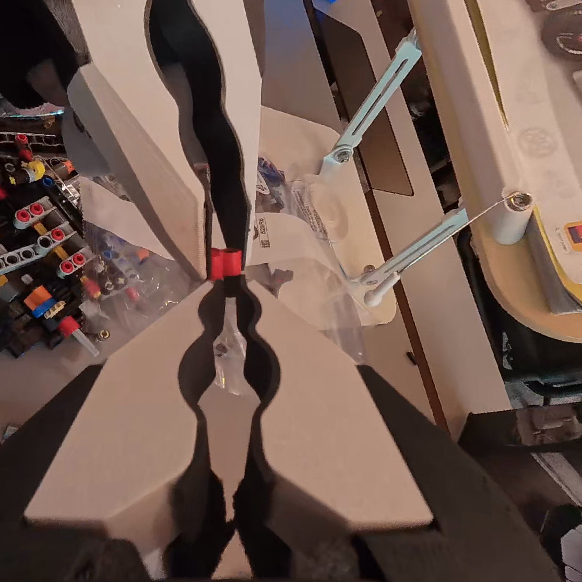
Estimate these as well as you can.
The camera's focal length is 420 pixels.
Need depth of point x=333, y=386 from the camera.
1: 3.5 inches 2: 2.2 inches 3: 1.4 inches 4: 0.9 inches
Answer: 1
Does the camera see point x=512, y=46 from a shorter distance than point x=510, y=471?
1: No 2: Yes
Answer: 2
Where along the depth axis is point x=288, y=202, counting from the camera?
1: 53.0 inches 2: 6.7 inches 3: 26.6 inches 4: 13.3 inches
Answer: 4
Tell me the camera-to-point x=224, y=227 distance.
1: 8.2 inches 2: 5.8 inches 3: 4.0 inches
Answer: 2
